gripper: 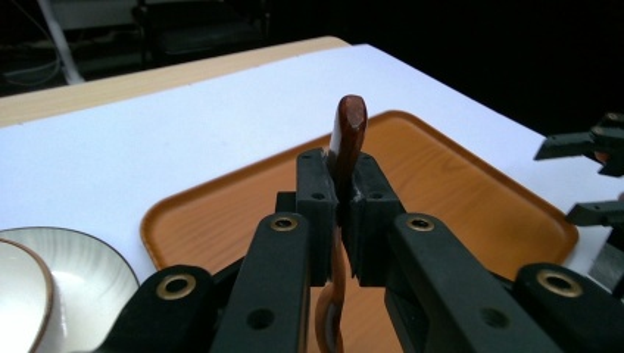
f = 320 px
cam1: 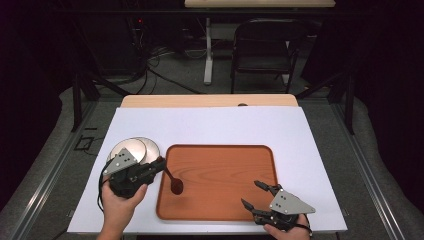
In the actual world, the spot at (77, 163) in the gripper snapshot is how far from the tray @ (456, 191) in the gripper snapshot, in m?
~0.414 meters
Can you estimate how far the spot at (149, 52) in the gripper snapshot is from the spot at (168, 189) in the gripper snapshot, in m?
~1.047 meters
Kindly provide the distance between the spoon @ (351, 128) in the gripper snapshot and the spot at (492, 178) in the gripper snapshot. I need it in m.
~0.386 meters
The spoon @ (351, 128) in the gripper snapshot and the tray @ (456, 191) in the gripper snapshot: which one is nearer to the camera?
the spoon
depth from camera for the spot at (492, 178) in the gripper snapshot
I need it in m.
~0.399 meters
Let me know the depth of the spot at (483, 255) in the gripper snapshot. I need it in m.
~0.313 meters
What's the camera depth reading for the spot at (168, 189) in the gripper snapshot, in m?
~0.318 meters
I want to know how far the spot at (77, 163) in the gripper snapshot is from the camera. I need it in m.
~0.322 meters
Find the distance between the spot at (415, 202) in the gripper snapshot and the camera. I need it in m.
~0.353 meters
